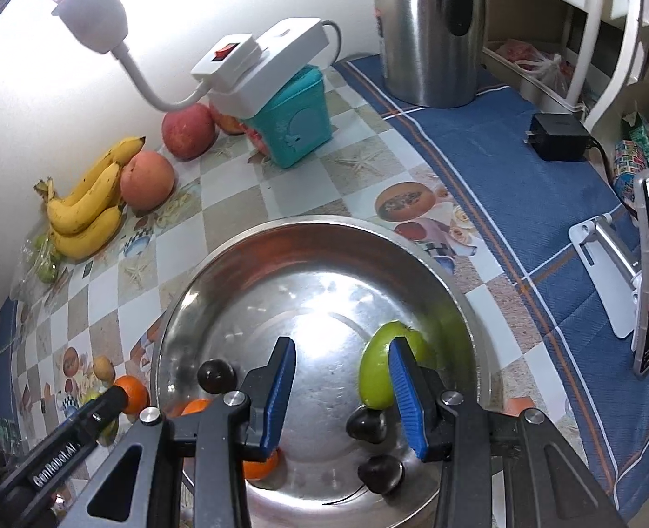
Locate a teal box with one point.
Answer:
(294,123)

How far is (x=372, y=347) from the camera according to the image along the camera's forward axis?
6.35 inches

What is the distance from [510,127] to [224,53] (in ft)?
0.992

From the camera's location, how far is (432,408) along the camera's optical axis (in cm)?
7.0

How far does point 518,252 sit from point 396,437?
6.70 inches

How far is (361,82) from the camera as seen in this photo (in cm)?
33.2

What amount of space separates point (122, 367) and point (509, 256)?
1.236 ft

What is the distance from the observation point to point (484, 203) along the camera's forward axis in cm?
21.8

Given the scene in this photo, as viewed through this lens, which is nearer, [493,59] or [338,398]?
[338,398]

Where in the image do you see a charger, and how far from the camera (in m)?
(557, 136), 0.195 m

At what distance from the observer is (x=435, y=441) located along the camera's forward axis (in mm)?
59

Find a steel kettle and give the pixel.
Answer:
(429,26)

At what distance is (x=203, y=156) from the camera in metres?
0.332

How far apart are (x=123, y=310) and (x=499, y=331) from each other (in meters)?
0.354

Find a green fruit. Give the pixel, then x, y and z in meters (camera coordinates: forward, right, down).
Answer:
[378,370], at (0.152, 0.030, 0.061)

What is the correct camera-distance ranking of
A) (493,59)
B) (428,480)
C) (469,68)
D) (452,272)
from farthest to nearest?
1. (493,59)
2. (469,68)
3. (452,272)
4. (428,480)

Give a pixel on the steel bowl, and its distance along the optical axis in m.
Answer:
[434, 272], 0.170 m

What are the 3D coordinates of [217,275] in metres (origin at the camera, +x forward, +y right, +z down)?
(0.216, -0.085, 0.009)

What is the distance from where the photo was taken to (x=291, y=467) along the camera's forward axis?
0.165m

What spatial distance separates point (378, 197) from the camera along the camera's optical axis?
242 mm

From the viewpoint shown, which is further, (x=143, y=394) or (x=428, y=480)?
(x=143, y=394)

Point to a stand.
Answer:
[612, 288]

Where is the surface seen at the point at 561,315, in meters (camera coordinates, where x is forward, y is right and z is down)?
(0.163, 0.184, 0.039)
